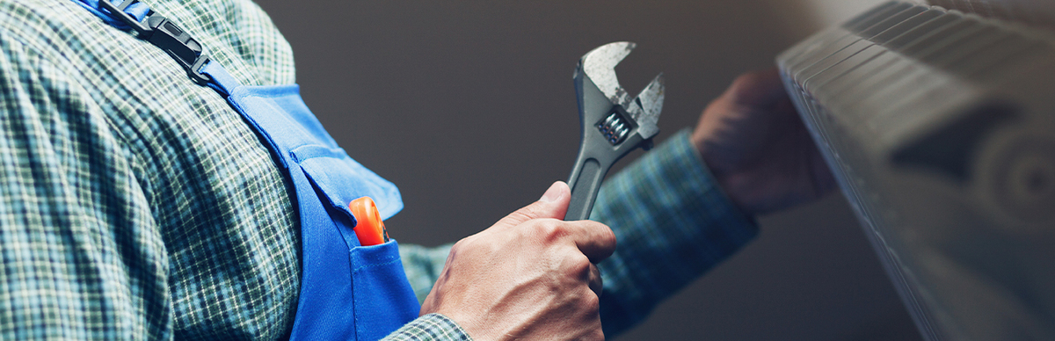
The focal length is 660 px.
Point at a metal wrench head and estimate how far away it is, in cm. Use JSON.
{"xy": [617, 93], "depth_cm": 40.2}
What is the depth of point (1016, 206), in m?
0.163
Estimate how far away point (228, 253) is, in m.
0.306
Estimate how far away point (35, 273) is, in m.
0.246
